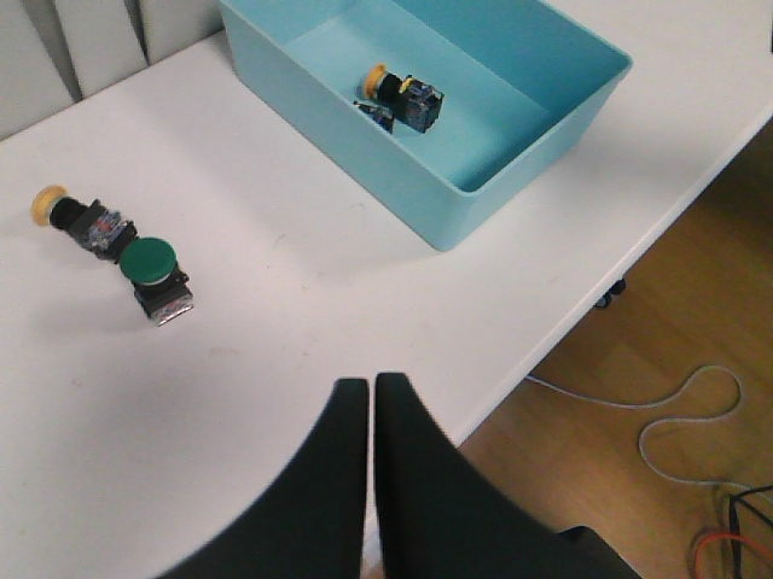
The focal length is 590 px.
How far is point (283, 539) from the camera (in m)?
0.064
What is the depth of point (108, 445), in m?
0.434
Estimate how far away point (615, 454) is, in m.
1.300
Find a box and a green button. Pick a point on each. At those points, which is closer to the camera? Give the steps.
Box: pixel (524, 77), depth ≈ 63.9 cm
Green button: pixel (149, 259), depth ≈ 42.4 cm
Comparison: 42.4 < 63.9
Closer: green button
